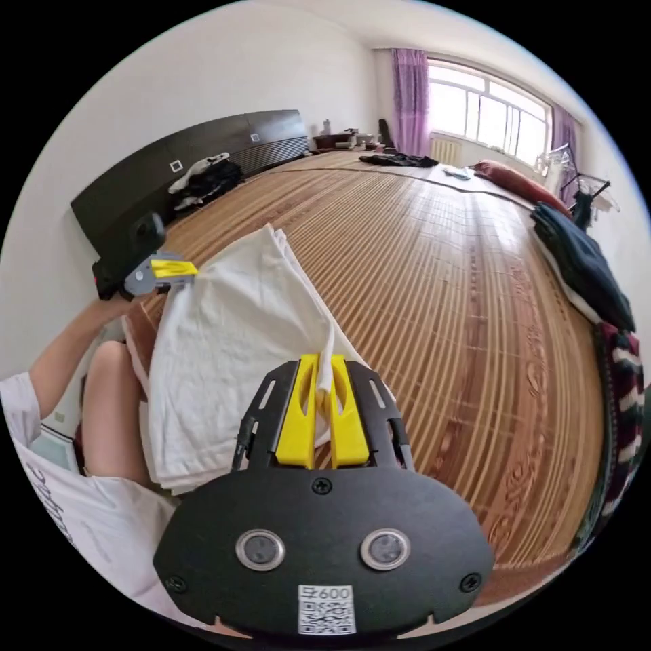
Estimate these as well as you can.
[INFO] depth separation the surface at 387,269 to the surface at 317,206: 22.7cm.
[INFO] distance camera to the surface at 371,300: 33.1cm.
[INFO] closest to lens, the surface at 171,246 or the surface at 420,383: The surface at 420,383.
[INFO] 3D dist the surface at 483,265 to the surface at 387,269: 25.2cm.
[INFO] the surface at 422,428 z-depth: 20.7cm.
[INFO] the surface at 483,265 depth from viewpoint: 34.7cm.
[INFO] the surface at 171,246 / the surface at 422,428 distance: 103.3cm.
